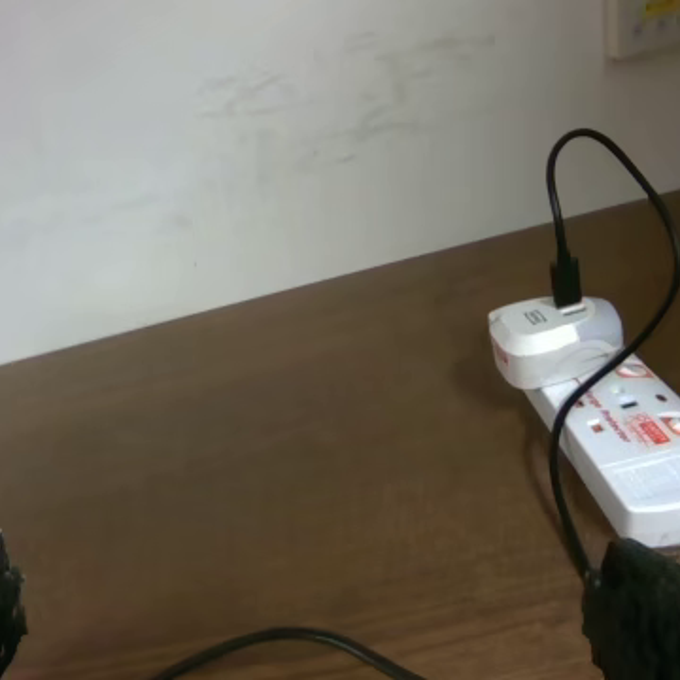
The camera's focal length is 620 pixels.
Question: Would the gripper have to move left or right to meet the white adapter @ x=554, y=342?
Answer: Right, judging by the image.

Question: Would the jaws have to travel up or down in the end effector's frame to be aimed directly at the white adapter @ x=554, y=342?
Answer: Move down.

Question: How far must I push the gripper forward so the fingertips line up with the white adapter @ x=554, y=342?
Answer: Approx. 24.2cm.

